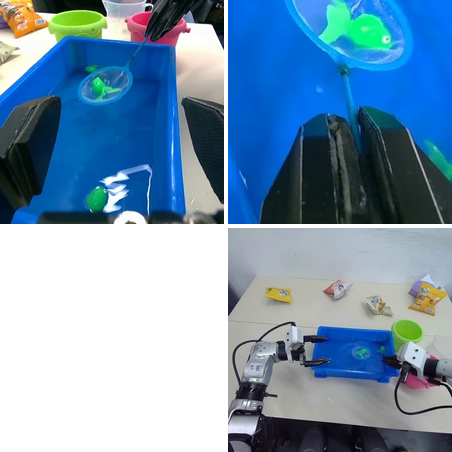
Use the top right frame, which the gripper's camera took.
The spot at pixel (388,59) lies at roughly 18cm from the camera.
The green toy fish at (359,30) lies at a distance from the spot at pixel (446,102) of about 9cm.
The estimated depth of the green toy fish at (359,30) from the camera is 18cm.
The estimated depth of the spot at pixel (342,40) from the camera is 18cm.
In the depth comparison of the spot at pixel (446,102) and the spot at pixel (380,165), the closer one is the spot at pixel (380,165).
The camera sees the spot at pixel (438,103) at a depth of 23cm.
